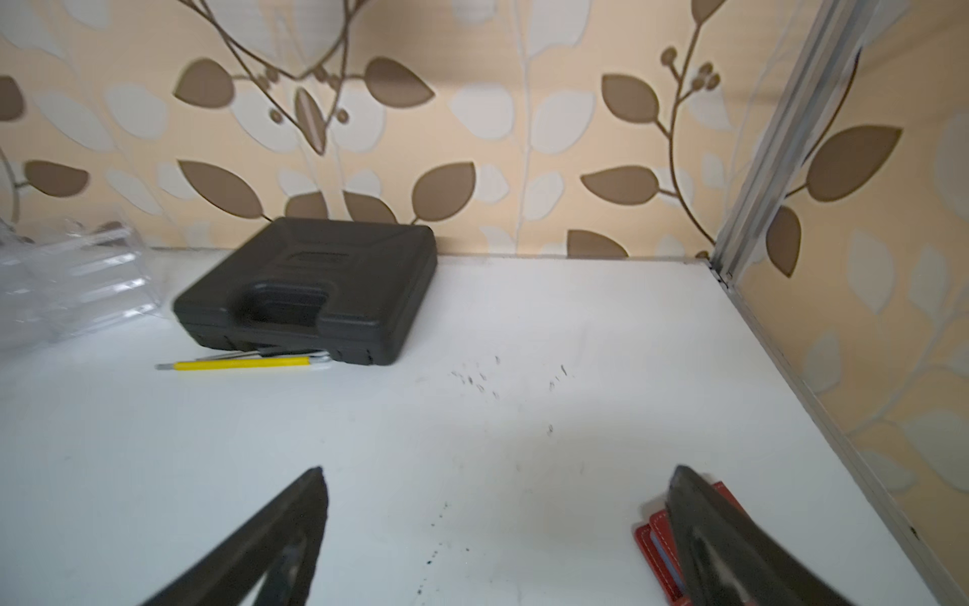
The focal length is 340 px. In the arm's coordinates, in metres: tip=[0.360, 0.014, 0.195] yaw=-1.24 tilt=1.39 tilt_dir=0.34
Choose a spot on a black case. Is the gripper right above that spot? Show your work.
Black case: at (321, 285)
Where the gripper would land: below the picture
Error right in the picture ≈ -0.190 m
Error up in the picture ≈ 0.250 m
Picture right, in the arm's axes = (cos(yaw), sin(yaw)) = (cos(-1.24), sin(-1.24)) = (0.325, -0.946)
Picture up, in the arm's axes = (-sin(yaw), cos(yaw)) = (0.946, 0.325)
Move = error right × picture right + error up × picture up = -0.190 × (0.325, -0.946) + 0.250 × (0.946, 0.325) = (0.175, 0.261) m
Goal = tip + move = (0.360, 0.014) + (0.175, 0.261) = (0.535, 0.275) m
Distance to move = √(0.175² + 0.261²) = 0.314 m
Lined up (within 0.02 m)? 0.314 ≥ 0.02, so no
